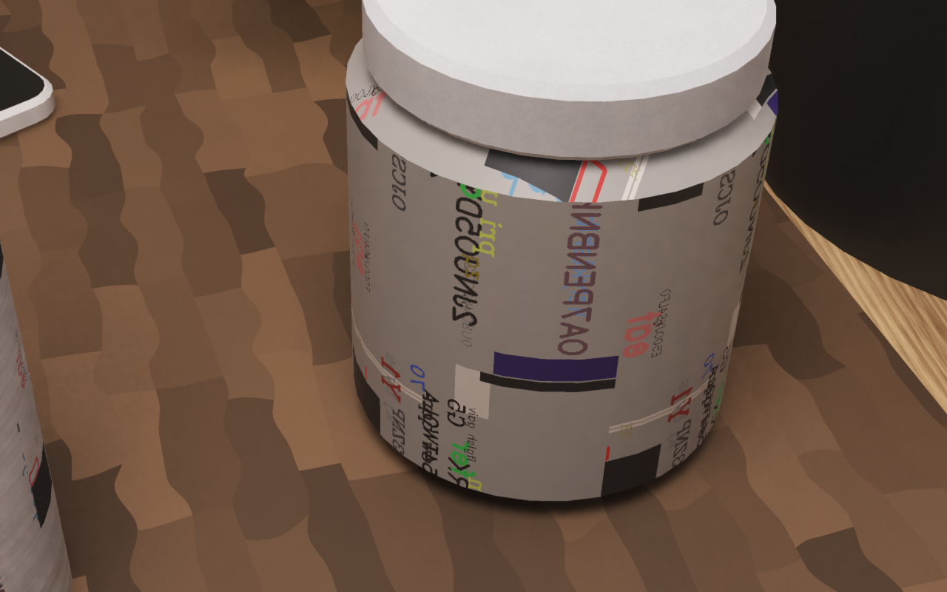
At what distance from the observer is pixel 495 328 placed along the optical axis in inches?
10.53

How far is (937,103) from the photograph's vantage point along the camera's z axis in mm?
333

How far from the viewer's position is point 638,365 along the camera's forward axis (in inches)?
10.82

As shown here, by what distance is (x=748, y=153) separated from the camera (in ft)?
0.854

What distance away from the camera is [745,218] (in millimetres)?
272

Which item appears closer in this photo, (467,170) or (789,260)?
(467,170)

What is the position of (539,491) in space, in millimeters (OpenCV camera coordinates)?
(13, 40, 292)

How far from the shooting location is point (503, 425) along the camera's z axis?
282 mm

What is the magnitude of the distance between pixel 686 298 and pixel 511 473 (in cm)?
5.2

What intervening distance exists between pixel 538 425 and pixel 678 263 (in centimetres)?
4.4

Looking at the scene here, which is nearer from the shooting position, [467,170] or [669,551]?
[467,170]

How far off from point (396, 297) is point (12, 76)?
0.187m

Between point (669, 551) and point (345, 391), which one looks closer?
point (669, 551)

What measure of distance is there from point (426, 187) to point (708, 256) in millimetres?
54

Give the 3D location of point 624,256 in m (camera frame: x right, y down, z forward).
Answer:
(0.027, -0.007, 0.256)

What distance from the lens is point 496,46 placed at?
0.811 feet

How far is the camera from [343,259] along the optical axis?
1.193 ft

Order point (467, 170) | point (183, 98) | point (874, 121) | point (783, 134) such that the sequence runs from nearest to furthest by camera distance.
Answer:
point (467, 170) → point (874, 121) → point (783, 134) → point (183, 98)

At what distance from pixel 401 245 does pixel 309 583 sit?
0.229ft

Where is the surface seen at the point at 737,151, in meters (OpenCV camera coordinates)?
(0.047, -0.026, 0.259)

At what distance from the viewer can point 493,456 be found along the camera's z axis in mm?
288

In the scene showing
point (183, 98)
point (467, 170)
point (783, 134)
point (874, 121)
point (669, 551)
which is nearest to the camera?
point (467, 170)

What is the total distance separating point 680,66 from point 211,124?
198 millimetres
